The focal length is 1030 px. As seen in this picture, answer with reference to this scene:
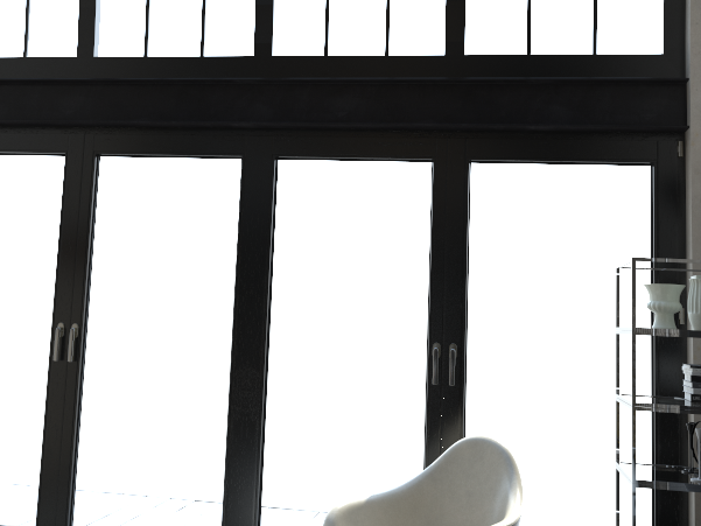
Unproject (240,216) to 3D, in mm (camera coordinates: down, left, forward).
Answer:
(-246, 578, 5413)

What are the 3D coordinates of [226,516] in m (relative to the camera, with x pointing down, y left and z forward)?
(1.27, 0.63, 5.33)

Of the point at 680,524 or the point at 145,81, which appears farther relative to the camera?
the point at 145,81

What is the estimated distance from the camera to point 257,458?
533 centimetres

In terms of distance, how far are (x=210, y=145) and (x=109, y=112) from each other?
600 millimetres

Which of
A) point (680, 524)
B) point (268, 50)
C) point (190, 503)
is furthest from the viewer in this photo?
point (190, 503)

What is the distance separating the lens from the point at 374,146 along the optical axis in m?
5.34

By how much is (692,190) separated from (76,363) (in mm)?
3230

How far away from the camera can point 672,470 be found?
453cm

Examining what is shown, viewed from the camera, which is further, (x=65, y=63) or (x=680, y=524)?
(x=65, y=63)

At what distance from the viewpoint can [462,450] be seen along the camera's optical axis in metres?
4.60

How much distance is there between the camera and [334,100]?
17.5 feet

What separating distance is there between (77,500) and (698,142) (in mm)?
5055

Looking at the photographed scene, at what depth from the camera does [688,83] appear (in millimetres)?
5060

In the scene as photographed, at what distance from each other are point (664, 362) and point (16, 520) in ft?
13.9

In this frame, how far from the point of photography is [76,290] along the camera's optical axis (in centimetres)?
551

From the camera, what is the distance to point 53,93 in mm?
5558

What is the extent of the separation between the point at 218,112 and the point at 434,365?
1.72 m

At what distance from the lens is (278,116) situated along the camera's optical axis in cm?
538

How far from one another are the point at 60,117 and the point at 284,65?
1277 millimetres

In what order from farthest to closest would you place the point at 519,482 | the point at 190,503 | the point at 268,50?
the point at 190,503
the point at 268,50
the point at 519,482

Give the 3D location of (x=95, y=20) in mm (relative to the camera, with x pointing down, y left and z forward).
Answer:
(-1346, 1420, 5564)

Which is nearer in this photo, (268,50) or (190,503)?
(268,50)
